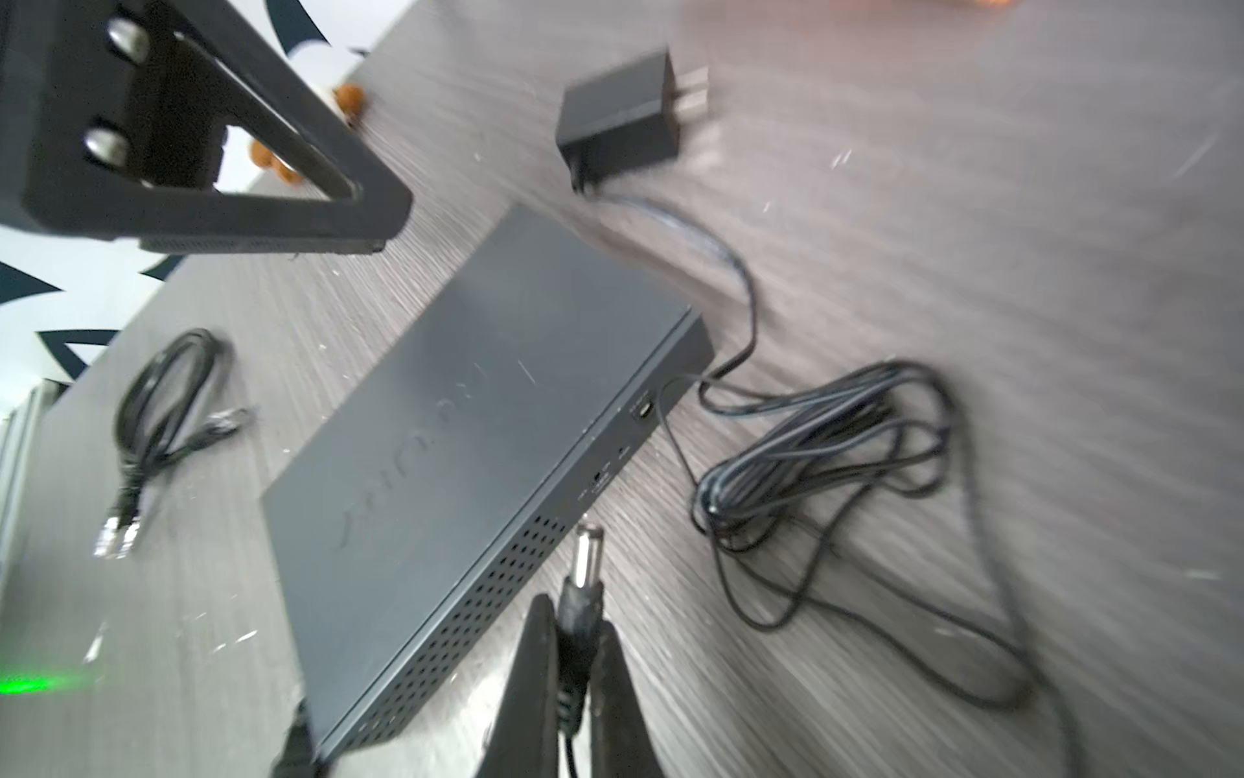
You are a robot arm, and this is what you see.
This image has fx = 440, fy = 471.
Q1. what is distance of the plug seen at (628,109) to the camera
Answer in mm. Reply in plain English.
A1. Along the camera's viewing axis, the plug seen at (628,109) is 174 mm out.

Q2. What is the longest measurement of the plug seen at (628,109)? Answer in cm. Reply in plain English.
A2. Taking its longest dimension, the plug seen at (628,109) measures about 6.9 cm.

